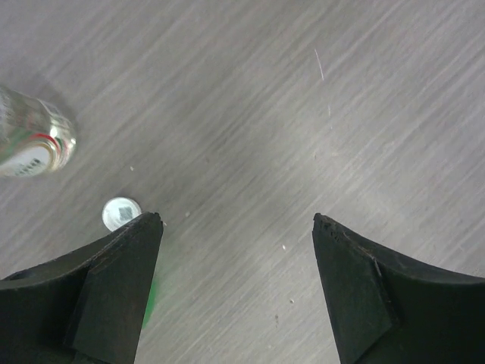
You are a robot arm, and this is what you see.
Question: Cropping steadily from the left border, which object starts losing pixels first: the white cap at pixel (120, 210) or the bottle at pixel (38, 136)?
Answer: the bottle

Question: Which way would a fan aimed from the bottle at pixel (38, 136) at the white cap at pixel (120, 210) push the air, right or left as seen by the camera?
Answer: right

